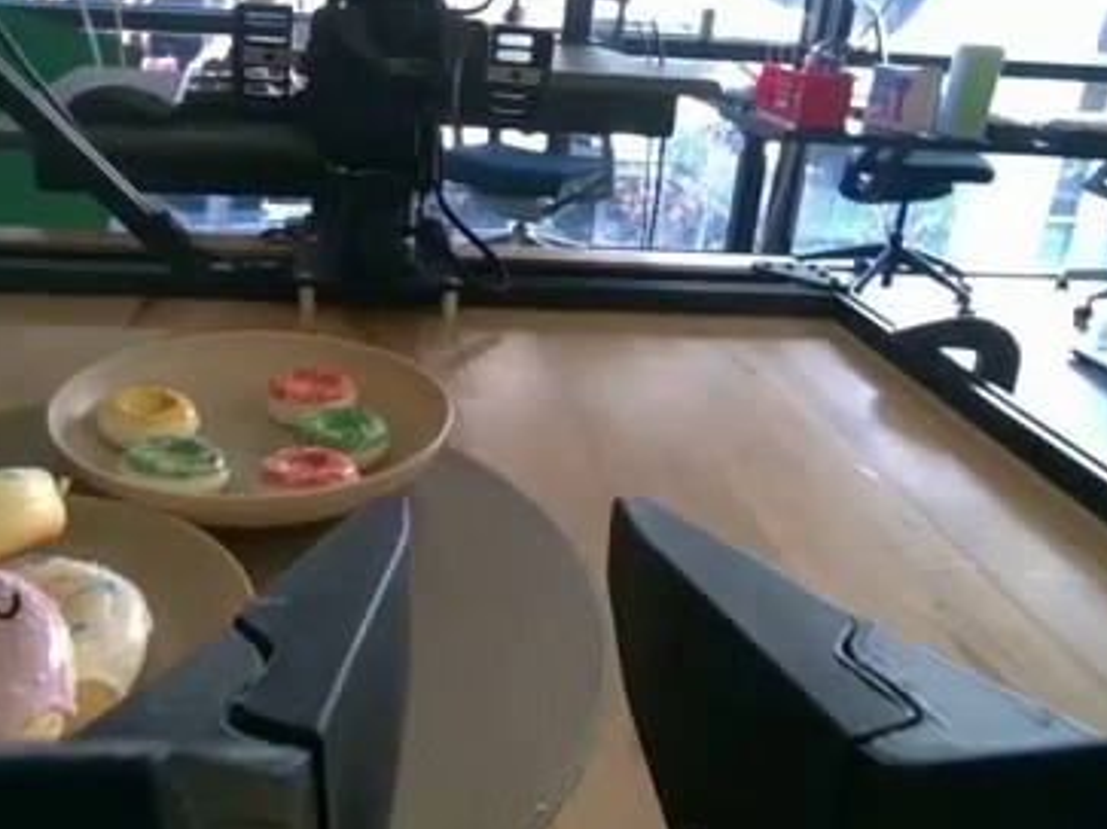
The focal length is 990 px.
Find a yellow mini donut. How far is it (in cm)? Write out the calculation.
Position in the image: (147, 409)
Opposite edges: (96, 422), (192, 407)
Span in pixels = √((192 − 96)² + (422 − 407)²) = 97 px
Real span ≈ 4.7 cm
Depth = focal length × real span ÷ span in pixels = 990 × 4.7 ÷ 97 = 48.0 cm
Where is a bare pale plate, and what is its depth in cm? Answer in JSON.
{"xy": [221, 367], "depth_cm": 55.1}
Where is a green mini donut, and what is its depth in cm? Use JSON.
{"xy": [343, 428], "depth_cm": 48.8}
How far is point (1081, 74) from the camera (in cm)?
327.4
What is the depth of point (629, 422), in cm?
57.0
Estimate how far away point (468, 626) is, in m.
0.381
